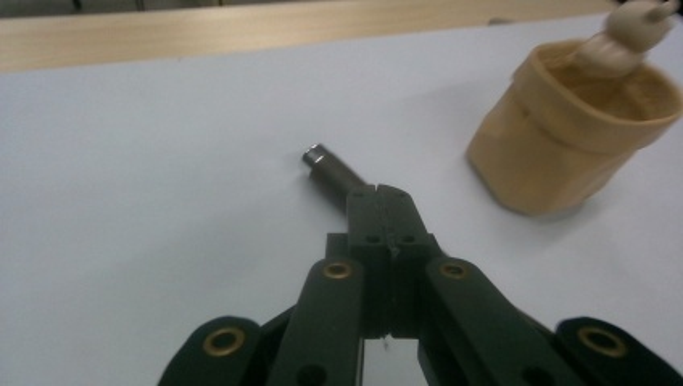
- How far into the scene is the handle located at 326,164, counting from the camera? A rough figure will do. Don't use digits.
- eighteen centimetres
- At what distance from the camera does the spot at 363,31 appear? A rough figure will do. Don't use digits.
- thirty-four centimetres
- The pot located at 564,137 closer than the spot at 389,20?
- yes
- In this image, is the spot at 519,164 over 10 centimetres away from the camera?
- yes
- closest to cam between the spot at 564,203 and the spot at 65,230?
- the spot at 65,230
- Compare the depth of the spot at 227,132 and the spot at 181,243; which is closer to the camera?
- the spot at 181,243
- If you measured straight from the spot at 227,132 to the spot at 564,203 with a ruler, what would you get? A rough figure will do. Don't use digits.
- twenty centimetres
